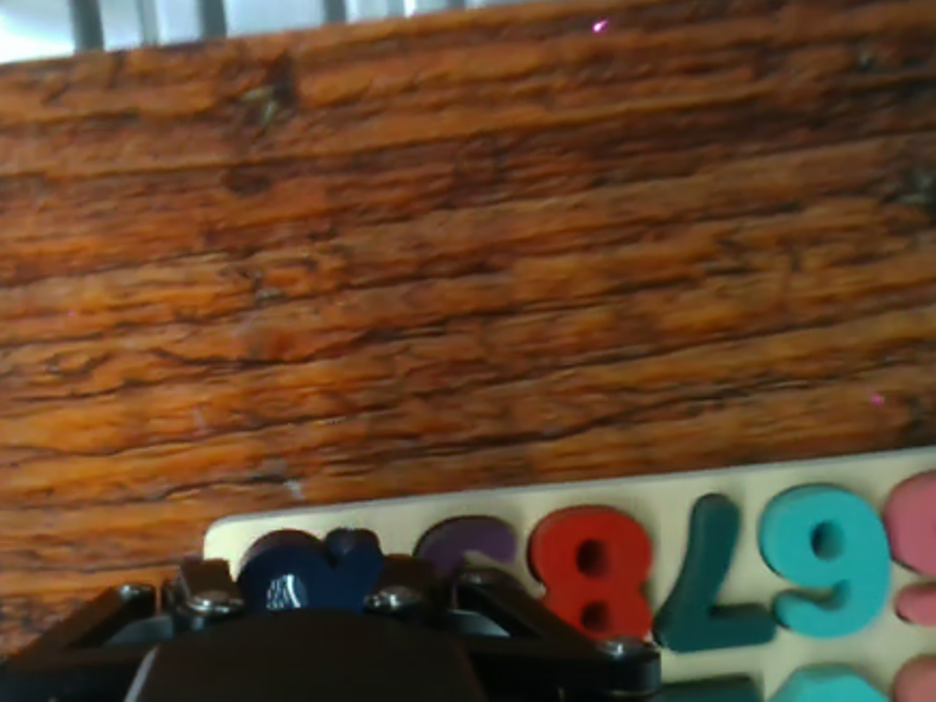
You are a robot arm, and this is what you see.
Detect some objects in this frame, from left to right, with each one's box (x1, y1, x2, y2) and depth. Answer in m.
1. red number eight: [528, 507, 653, 640]; 0.306 m
2. teal number six: [653, 494, 777, 653]; 0.302 m
3. teal number six: [760, 485, 891, 638]; 0.306 m

